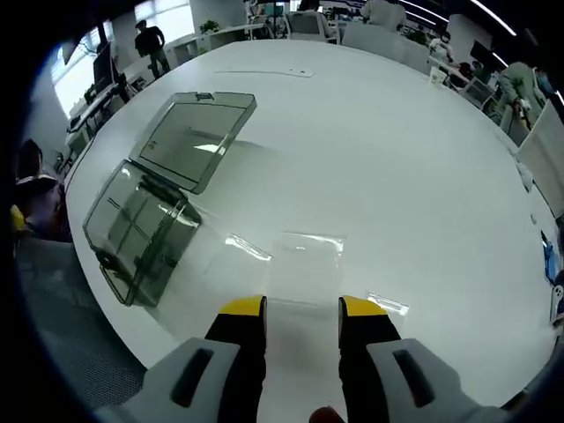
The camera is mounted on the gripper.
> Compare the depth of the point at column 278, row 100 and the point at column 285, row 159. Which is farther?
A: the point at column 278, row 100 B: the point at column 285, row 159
A
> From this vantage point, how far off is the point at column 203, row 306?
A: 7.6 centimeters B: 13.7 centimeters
B
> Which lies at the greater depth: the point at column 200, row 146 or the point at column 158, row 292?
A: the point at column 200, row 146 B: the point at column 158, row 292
A
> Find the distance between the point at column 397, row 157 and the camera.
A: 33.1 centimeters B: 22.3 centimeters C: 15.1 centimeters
B
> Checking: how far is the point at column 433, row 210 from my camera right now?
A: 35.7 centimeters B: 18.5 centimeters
B
